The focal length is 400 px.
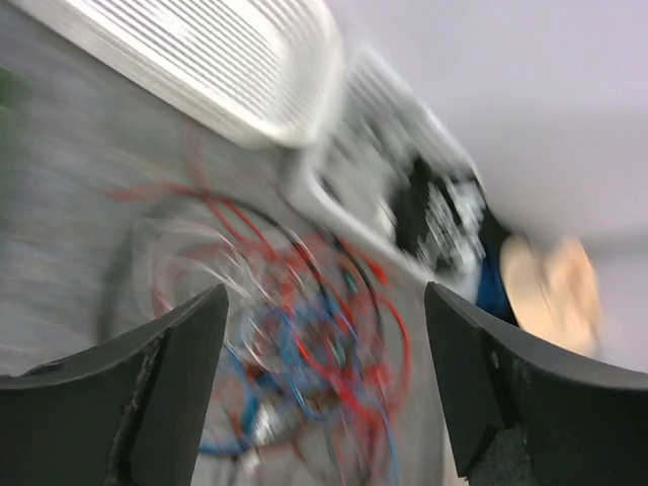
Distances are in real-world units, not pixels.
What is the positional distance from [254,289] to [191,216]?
10.8 cm

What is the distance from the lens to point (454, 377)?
0.115 metres

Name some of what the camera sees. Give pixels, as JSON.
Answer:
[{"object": "cables", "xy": [303, 304]}]

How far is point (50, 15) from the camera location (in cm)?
34.4

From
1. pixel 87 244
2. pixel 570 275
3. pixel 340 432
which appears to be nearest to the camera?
pixel 87 244

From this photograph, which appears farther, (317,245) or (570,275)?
(570,275)

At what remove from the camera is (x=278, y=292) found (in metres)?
0.486

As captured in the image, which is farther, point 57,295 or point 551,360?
point 57,295

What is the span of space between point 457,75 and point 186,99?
0.392 metres

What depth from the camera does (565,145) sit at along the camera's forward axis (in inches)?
25.97

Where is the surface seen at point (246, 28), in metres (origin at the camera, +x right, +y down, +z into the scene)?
(-0.112, -0.289, 0.528)

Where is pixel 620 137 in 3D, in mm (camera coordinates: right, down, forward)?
(461, -170, 623)

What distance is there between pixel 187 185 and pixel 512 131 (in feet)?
1.729

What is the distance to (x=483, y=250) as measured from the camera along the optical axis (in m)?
0.738

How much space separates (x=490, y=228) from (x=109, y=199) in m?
0.705

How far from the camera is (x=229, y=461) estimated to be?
0.412 meters

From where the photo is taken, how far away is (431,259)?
576 millimetres

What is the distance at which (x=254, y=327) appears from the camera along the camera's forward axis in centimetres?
45.4
